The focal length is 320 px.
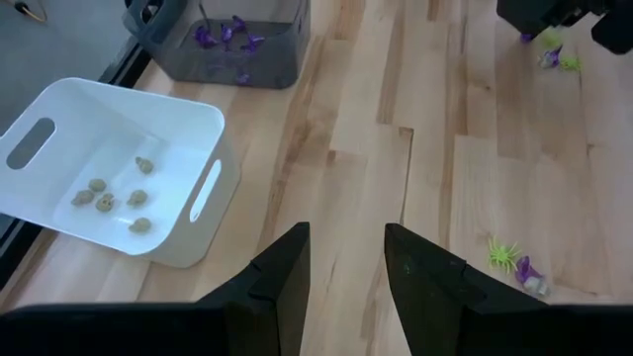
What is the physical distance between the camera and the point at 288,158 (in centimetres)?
34.6

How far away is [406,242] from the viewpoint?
8.9cm

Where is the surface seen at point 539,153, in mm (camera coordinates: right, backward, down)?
(227, -327, -28)

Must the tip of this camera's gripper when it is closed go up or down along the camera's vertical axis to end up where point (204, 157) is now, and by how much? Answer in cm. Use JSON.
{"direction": "up", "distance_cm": 4.4}

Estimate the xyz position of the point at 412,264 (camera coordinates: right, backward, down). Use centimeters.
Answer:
(2.3, -8.0, 2.1)

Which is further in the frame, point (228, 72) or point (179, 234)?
point (228, 72)

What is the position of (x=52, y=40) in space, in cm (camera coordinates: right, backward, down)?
(-154.2, -183.4, -81.5)

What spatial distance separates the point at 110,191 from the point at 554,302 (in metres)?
0.431

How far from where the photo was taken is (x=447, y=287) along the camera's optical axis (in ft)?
0.212

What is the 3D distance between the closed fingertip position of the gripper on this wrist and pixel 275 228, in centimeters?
21.0

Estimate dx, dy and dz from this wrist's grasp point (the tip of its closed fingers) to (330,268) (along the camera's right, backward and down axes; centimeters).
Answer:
(0.0, -18.0, 6.0)

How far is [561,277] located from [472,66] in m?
0.252

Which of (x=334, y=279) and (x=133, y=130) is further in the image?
(x=133, y=130)

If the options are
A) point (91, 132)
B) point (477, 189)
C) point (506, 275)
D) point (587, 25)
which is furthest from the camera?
point (587, 25)

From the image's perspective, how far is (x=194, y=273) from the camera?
296 mm

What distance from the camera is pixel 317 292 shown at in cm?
28.1

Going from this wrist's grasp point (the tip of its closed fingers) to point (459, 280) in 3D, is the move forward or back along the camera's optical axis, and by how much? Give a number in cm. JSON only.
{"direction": "back", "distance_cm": 4.2}

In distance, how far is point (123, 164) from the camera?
35.0cm

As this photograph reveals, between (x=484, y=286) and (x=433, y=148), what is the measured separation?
29.4cm

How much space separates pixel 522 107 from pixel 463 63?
8.7 cm

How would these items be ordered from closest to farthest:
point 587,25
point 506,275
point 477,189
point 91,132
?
1. point 506,275
2. point 477,189
3. point 91,132
4. point 587,25

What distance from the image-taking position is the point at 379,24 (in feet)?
1.427

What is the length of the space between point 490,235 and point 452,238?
1.35 inches

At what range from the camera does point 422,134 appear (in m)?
0.348

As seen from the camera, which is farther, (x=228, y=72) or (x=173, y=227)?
(x=228, y=72)

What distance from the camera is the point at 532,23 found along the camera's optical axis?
11.57 inches

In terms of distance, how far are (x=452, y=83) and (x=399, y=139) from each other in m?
0.106
